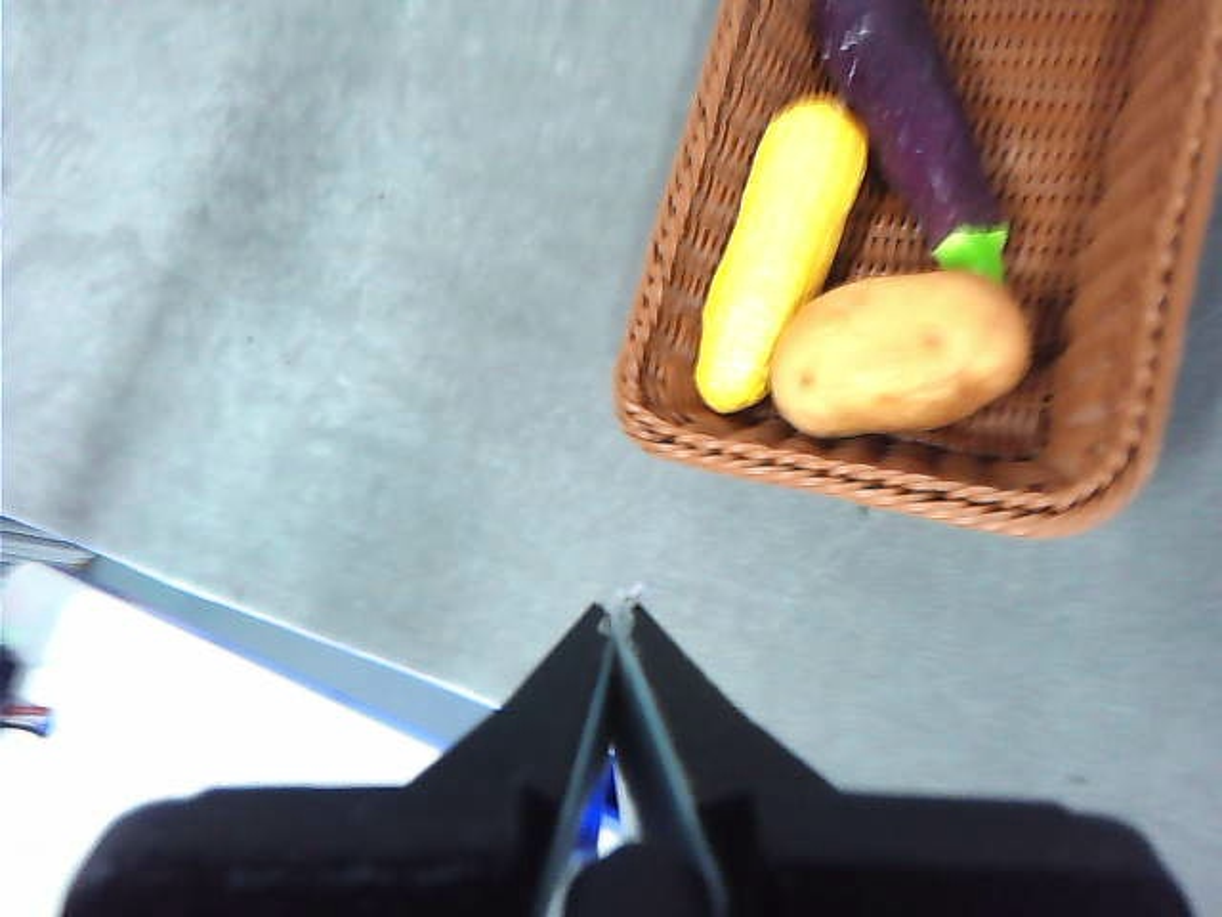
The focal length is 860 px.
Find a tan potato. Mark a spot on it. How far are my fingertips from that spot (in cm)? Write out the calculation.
Where the fingertips would meet: pixel (625, 622), depth ≈ 13.4 cm
Tan potato: pixel (898, 352), depth ≈ 30.6 cm
Ahead = object depth - fingertip depth = 30.6 - 13.4 = 17.2 cm
Right of the fingertips ≈ 9.7 cm
Down from the fingertips ≈ -6.3 cm
Distance = √(ahead² + right² + down²) = √(17.2² + 9.7² + (-6.3)²) = 20.7 cm
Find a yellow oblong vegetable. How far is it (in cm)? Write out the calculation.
Position in the image: (781, 251)
Opposite edges: (723, 413), (832, 98)
Apparent size = √((832 - 723)² + (413 - 98)²) = 333 px
Actual size ≈ 13.7 cm
Distance = focal length × actual size / apparent size = 860 × 13.7 / 333 = 35.4 cm
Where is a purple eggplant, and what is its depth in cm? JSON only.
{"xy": [907, 115], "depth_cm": 34.5}
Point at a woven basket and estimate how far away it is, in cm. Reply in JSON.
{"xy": [1117, 440], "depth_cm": 26.9}
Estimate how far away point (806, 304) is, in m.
0.335
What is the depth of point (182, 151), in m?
0.601
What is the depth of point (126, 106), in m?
0.641
